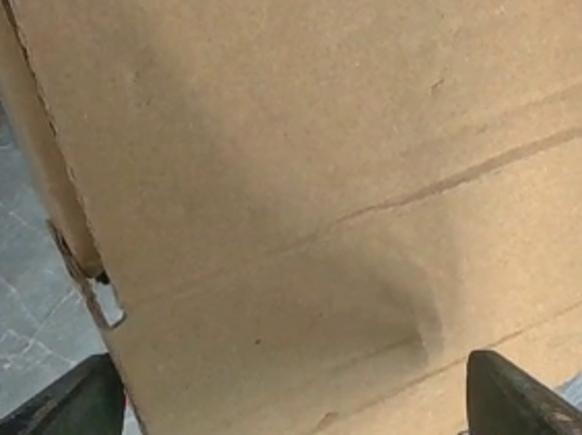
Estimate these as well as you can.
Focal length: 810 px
point (3, 229) depth from viewpoint = 196 mm.
farther of point (430, 124) and point (93, 112) = Point (430, 124).
depth to point (188, 19) = 123 mm.
point (13, 260) farther than point (149, 219) by = 74 mm.
